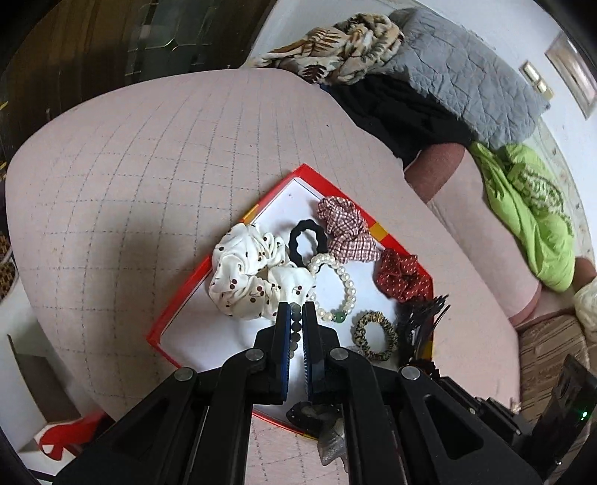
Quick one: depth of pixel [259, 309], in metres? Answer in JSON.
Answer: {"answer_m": 0.154}
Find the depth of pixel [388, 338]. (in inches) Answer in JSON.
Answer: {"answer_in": 9.1}
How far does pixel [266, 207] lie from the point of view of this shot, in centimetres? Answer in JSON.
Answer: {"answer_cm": 24.8}
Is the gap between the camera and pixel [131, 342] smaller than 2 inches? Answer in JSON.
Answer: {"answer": false}
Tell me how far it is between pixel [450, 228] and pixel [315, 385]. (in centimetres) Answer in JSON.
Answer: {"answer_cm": 69.8}
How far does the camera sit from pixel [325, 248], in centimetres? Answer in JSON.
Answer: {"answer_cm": 24.2}
